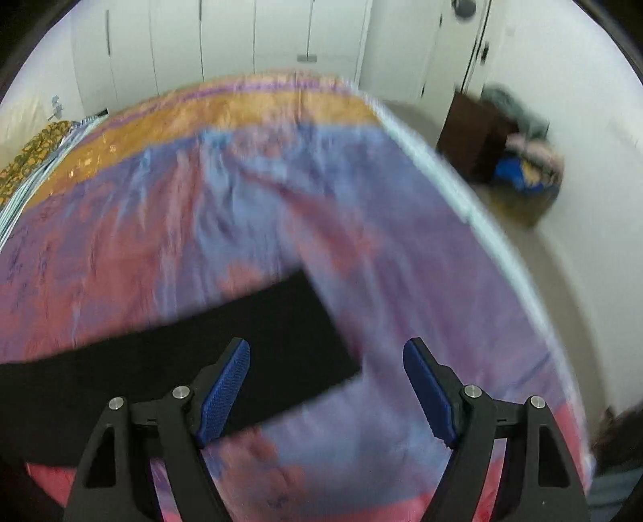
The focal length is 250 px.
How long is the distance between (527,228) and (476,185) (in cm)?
44.5

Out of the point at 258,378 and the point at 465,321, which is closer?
the point at 258,378

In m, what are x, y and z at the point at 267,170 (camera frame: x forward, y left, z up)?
(0.363, 0.092, 0.169)

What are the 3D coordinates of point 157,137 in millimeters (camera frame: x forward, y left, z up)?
(457, 436, 361)

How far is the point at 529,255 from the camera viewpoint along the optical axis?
1.044 meters

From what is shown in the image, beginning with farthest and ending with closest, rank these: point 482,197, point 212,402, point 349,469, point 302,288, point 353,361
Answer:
point 482,197, point 302,288, point 353,361, point 349,469, point 212,402

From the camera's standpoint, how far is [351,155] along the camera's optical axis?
407mm

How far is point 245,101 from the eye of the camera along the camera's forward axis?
1.910 feet

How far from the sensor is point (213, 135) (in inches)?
17.36

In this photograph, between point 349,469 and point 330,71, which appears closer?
point 349,469

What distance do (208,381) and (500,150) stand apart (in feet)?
5.329

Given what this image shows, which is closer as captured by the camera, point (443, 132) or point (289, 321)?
point (289, 321)

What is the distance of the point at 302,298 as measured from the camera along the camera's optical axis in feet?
0.808

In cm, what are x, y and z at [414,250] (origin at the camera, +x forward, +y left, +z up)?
(29.2, -10.9, 3.2)

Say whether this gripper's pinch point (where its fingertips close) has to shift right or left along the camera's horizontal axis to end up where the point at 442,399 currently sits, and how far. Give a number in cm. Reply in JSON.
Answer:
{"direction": "right", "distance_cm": 3.8}

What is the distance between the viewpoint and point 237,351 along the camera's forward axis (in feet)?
0.326

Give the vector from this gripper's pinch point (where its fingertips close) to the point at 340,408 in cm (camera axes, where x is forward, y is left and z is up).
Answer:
(6.2, -1.1, -7.6)

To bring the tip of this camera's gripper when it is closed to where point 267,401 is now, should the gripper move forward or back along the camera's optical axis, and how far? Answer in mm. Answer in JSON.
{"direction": "forward", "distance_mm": 60}

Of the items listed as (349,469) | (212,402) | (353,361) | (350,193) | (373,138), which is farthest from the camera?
(373,138)

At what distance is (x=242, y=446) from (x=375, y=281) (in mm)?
210

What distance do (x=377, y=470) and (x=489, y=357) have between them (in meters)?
0.168

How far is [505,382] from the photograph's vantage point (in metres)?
0.204

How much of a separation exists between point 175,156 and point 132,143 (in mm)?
269

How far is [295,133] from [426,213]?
0.314 metres

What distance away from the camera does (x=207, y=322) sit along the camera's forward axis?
223 mm

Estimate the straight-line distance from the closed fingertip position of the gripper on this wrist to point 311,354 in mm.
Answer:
94

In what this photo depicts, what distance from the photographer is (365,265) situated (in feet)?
0.899
